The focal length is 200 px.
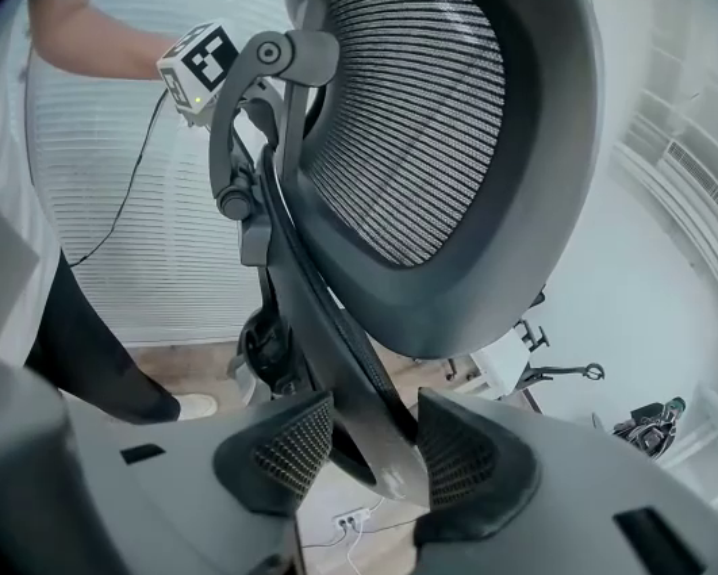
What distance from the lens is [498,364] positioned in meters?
0.688

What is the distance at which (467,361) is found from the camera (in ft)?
5.992

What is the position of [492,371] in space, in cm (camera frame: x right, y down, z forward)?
(51.9, 33.1, 66.5)

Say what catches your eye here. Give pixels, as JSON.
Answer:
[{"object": "mesh", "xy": [414, 123]}]

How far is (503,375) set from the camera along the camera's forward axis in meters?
0.652

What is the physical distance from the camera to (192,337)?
3.289ft

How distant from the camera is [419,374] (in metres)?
1.518

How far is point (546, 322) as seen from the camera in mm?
1793

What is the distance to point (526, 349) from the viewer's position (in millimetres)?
924

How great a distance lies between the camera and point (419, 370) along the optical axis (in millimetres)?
1550

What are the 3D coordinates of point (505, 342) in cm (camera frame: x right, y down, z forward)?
(72.0, 27.8, 84.5)
